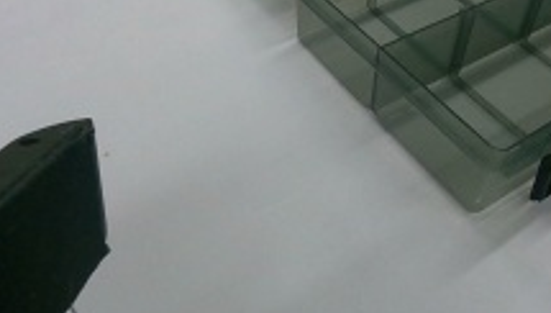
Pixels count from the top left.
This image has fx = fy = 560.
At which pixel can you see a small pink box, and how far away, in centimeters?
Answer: Not found
How far is the compartment box near 524,11 from me, looking through this camera in centimeters? Round it.
Answer: Approx. 26 centimetres
Tell me how far into the scene the surface at 260,191 sits, measured from the camera. [centimeters] Round it.
Answer: Approx. 23 centimetres
